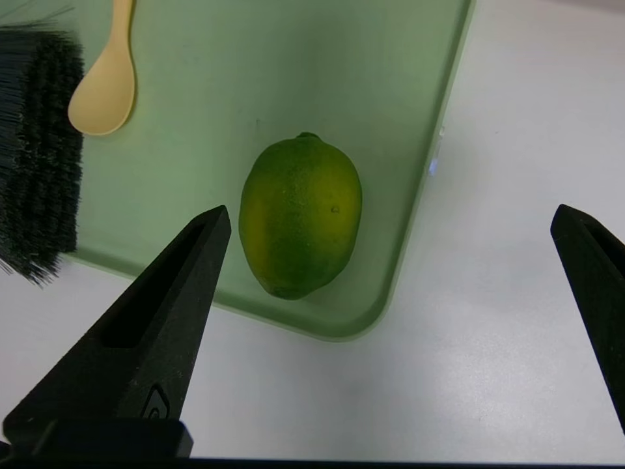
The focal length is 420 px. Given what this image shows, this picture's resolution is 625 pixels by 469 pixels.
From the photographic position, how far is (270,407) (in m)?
0.270

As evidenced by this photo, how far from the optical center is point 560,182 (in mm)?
229

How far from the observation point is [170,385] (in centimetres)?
8.3

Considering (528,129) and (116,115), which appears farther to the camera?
(116,115)

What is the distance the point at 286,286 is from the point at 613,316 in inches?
5.87

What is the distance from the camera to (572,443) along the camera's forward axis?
0.759ft

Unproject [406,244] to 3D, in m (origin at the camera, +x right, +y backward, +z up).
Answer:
(0.056, -0.247, -0.006)

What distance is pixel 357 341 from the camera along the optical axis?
257 mm

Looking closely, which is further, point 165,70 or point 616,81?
point 165,70

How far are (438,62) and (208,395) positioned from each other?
25.1 centimetres

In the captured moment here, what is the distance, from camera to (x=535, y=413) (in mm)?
235

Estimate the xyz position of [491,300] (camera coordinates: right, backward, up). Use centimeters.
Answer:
(10.5, -23.9, -3.9)

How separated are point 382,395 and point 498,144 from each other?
16.5cm

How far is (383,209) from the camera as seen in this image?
0.250 m

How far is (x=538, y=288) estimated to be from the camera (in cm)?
23.4

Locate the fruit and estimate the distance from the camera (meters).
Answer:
(300, 214), 0.195 meters

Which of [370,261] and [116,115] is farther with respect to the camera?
[116,115]

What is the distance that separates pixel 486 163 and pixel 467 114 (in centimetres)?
3.1
